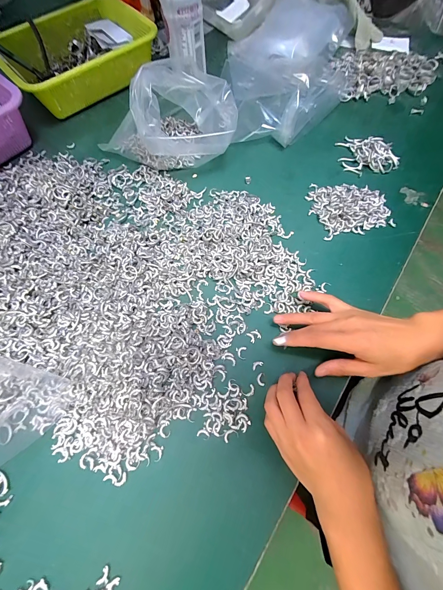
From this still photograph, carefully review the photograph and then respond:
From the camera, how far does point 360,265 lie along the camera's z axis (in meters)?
0.359

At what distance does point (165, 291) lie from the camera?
0.348 meters

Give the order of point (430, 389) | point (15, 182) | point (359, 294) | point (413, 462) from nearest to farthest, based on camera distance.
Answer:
point (413, 462) < point (430, 389) < point (359, 294) < point (15, 182)

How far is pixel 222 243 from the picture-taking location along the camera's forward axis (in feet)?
1.212

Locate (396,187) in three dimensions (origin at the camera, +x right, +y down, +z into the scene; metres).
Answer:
(0.273, -0.168, 0.407)

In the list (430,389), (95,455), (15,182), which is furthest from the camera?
(15,182)

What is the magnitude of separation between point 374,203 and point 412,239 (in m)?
0.075

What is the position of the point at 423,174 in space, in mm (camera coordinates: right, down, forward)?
(322, -192, 415)

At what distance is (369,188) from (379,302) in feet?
0.619

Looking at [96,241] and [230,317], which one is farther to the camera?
[96,241]

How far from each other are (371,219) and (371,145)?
0.146 metres

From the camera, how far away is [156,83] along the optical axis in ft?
1.173

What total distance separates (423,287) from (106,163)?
4.313ft

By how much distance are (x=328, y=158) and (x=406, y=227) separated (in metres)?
0.168

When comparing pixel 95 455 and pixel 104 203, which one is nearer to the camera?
pixel 95 455

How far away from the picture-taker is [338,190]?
1.298 feet

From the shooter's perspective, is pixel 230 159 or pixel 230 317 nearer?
pixel 230 317

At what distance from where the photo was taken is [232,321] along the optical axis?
1.088 ft

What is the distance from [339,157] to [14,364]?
1.812 ft

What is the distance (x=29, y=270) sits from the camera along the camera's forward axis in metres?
0.334

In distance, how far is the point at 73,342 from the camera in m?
0.313

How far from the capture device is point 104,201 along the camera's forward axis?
0.412 metres

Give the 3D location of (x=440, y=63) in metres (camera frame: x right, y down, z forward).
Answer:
(0.433, -0.458, 0.516)
